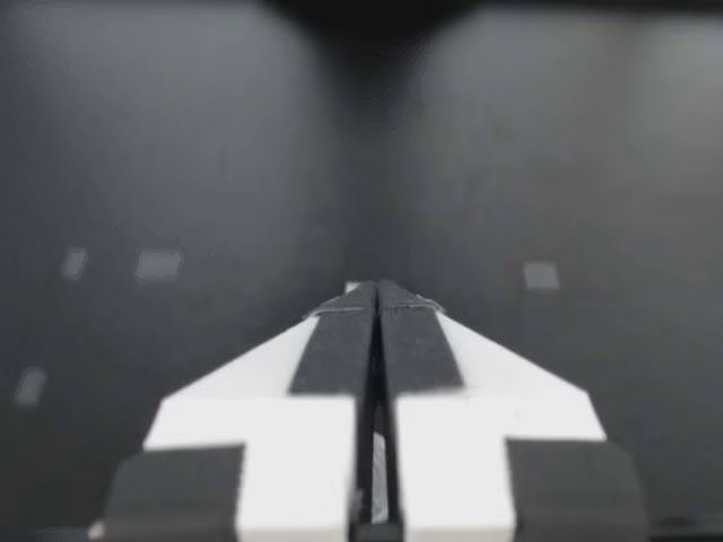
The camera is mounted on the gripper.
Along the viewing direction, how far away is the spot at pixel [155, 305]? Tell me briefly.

Close to 15.3 inches.

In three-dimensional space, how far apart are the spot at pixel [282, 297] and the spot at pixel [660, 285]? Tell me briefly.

8.4 inches or so.

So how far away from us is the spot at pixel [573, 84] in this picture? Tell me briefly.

Estimated at 21.1 inches.

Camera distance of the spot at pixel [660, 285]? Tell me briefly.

Roughly 16.2 inches from the viewpoint.

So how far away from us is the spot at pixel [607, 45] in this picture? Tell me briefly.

22.4 inches.

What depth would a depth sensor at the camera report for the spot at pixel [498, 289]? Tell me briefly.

I'd estimate 15.9 inches.

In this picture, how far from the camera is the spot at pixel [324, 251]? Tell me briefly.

Its depth is about 16.5 inches.

